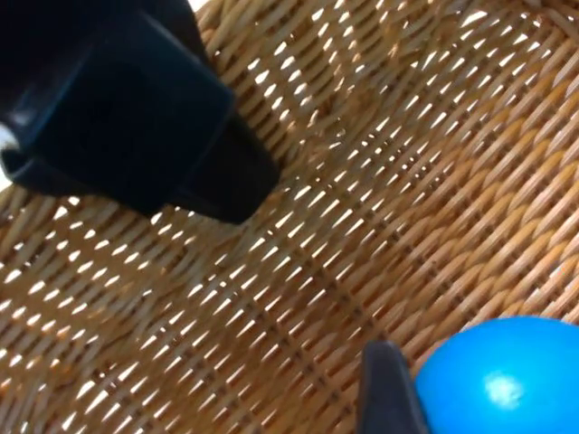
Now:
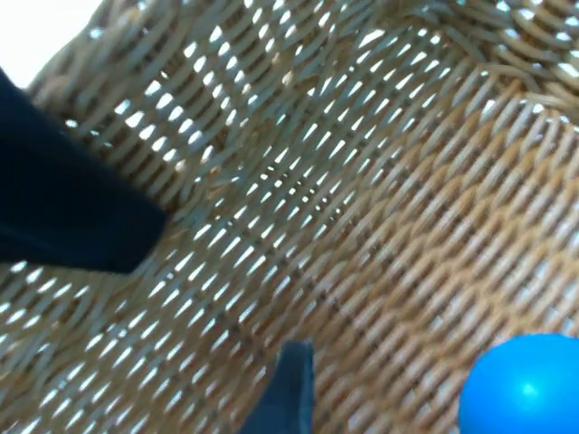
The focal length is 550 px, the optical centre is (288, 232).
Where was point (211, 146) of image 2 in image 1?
[317, 111]
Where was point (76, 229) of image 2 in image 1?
[211, 172]
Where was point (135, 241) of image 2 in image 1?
[253, 191]
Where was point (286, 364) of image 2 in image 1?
on the gripper
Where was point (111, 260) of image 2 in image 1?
[232, 207]
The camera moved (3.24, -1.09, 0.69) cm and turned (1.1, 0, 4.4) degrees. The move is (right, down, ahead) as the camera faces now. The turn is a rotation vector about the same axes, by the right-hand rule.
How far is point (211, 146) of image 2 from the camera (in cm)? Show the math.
Match in image 1: (317, 111)
Lens distortion: small
Corrected for the turn = (317, 111) rotated by (-1.1, 0, -4.4) degrees = (308, 120)
Disparity in x = 308 - 211 = 97 px
Pixels from centre = 308 - 288 = 20 px
Depth = (focal length × move right - pixels from centre × move ahead) / disparity = (550 × 3.24 - 20 × 0.69) / 97 = (1782 - 13.8) / 97 = 1768.2 / 97 = 18.2 cm
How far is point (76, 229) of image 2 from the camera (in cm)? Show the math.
Match in image 1: (211, 172)
Lens distortion: small
Corrected for the turn = (211, 172) rotated by (-1.1, 0, -4.4) degrees = (207, 189)
Disparity in x = 207 - 76 = 131 px
Pixels from centre = 207 - 288 = -81 px
Depth = (focal length × move right - pixels from centre × move ahead) / disparity = (550 × 3.24 - (-81) × 0.69) / 131 = (1782 - (-55.89)) / 131 = 1837.89 / 131 = 14.0 cm
